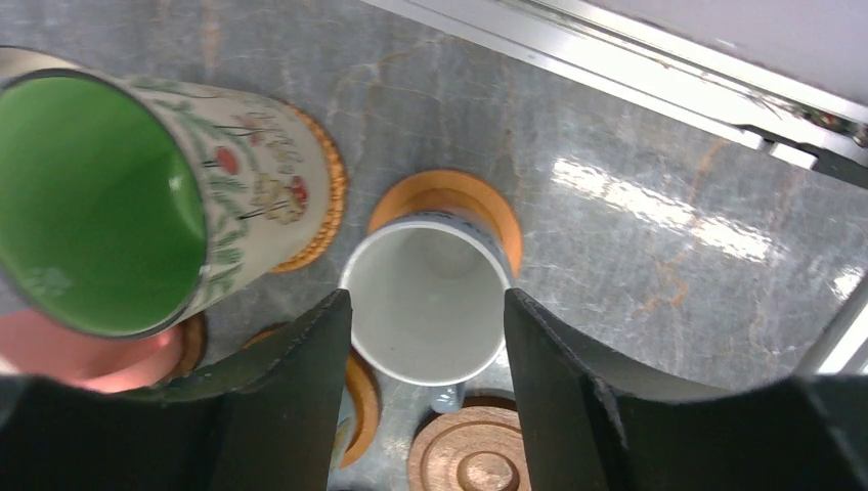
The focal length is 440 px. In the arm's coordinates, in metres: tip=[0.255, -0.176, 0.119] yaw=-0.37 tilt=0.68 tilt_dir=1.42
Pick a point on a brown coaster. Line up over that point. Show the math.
Brown coaster: pixel (435, 189)
Spot straight below the gripper: (464, 233)
Error right in the image ~ -0.016 m
Error up in the image ~ 0.026 m
Image right, in the arm's axes = (cos(yaw), sin(yaw)) = (cos(-0.37), sin(-0.37)) = (0.932, -0.362)
Image up, in the arm's axes = (-sin(yaw), cos(yaw)) = (0.362, 0.932)
Move = error right * image right + error up * image up = -0.016 * (0.932, -0.362) + 0.026 * (0.362, 0.932) = (-0.006, 0.030) m
Target = tip + move = (0.255, -0.176) + (-0.006, 0.030) = (0.249, -0.146) m
Length of the move = sqrt((-0.006)**2 + 0.030**2) = 0.031 m
Already lined up (within 0.02 m)? 0.031 >= 0.02, so no
